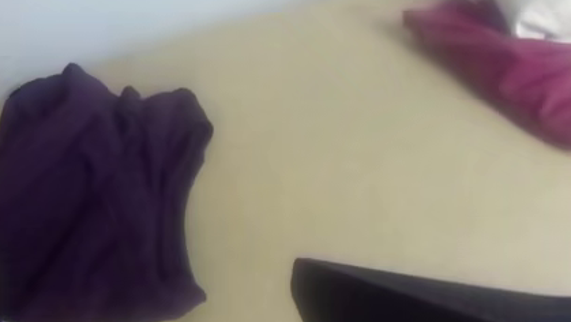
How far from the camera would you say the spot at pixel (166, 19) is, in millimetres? 682 millimetres
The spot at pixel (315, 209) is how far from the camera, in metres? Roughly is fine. 0.33 metres
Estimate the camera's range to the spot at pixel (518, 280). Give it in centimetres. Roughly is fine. 25 centimetres
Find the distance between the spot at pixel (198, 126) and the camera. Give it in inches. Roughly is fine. 16 inches
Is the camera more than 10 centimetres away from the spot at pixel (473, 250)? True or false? True
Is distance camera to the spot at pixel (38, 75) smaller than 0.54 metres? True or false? False
